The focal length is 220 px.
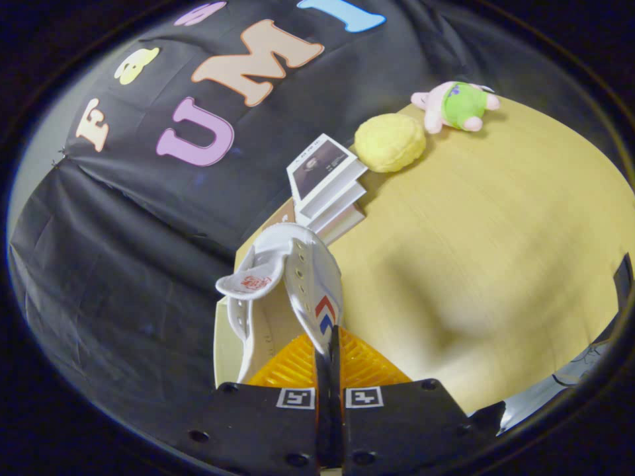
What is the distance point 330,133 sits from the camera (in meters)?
0.73

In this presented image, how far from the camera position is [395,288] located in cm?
34.3

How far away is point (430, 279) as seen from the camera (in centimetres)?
30.6

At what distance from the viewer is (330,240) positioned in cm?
50.1

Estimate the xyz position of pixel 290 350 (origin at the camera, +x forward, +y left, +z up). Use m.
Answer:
(0.114, 0.017, -0.077)

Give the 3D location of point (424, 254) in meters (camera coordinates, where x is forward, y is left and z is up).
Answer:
(0.332, -0.179, -0.031)

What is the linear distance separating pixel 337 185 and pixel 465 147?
0.982 ft

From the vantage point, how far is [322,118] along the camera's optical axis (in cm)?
67.4

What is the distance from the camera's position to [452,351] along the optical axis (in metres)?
0.22

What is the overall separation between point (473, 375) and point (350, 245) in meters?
0.37

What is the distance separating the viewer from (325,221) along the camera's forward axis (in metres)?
0.48

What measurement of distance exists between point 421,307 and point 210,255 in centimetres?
99.4

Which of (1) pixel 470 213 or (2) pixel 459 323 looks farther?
(1) pixel 470 213

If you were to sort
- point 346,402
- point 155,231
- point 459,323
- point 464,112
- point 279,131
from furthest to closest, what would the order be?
point 155,231, point 279,131, point 464,112, point 459,323, point 346,402

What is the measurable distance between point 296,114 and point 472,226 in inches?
27.49

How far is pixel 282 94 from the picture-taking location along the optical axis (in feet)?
1.93

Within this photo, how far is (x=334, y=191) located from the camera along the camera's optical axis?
439 mm

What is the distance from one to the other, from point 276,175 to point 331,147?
42.2cm

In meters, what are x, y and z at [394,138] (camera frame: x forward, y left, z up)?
(0.379, -0.153, 0.235)

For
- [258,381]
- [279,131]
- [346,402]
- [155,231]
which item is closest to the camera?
[346,402]

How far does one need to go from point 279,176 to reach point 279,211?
263 millimetres

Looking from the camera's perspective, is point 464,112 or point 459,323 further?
point 464,112

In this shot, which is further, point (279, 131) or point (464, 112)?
point (279, 131)
